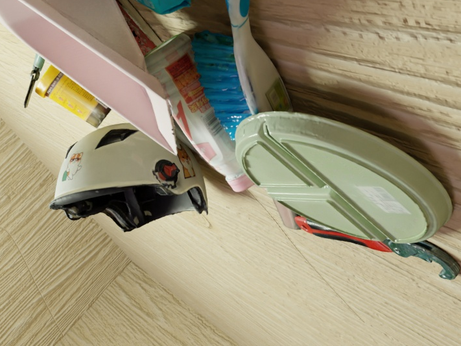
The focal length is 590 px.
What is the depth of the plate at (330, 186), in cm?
61.1
